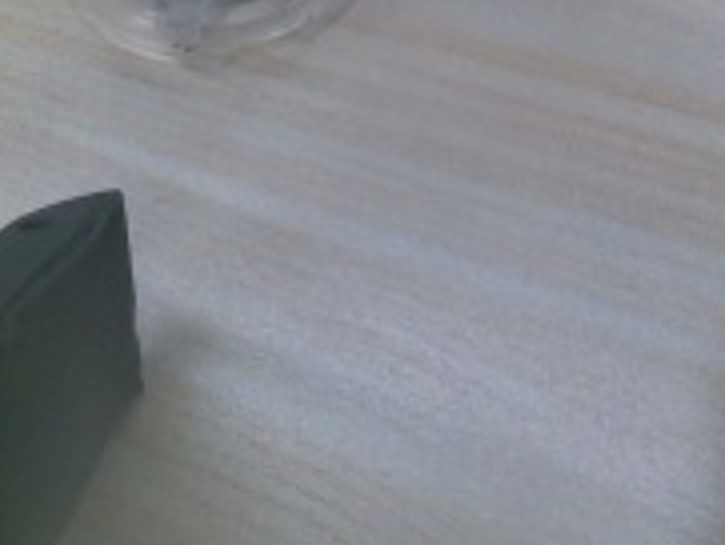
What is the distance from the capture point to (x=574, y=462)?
10.2 centimetres

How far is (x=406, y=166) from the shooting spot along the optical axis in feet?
0.386

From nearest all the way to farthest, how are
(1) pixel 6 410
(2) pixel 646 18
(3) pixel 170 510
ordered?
(1) pixel 6 410 < (3) pixel 170 510 < (2) pixel 646 18

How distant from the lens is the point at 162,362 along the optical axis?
0.357ft

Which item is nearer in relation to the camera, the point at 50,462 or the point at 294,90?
the point at 50,462

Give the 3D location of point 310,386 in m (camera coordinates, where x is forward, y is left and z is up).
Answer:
(0.107, 0.006, -0.013)

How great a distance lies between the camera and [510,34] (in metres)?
0.125

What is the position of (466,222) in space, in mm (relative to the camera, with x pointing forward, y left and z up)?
(114, -14, 7)

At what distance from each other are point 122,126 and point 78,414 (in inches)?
2.12

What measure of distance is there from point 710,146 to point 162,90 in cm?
7.8

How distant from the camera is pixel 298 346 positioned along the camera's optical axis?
0.109 meters

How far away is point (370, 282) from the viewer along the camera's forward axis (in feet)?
0.366

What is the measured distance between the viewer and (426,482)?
4.00 inches

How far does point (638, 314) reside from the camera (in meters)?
0.108

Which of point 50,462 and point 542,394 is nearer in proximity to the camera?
point 50,462

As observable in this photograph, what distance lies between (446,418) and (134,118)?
0.197ft

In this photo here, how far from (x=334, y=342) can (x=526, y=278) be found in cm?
2.6

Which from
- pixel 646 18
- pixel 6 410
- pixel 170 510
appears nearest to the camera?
pixel 6 410

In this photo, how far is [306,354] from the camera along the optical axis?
10.8 cm

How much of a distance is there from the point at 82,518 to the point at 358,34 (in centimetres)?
7.4

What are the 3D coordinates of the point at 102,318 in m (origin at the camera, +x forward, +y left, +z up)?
(0.084, 0.024, -0.004)

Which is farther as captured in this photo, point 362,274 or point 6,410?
point 362,274

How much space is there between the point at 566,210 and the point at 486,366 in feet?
0.079
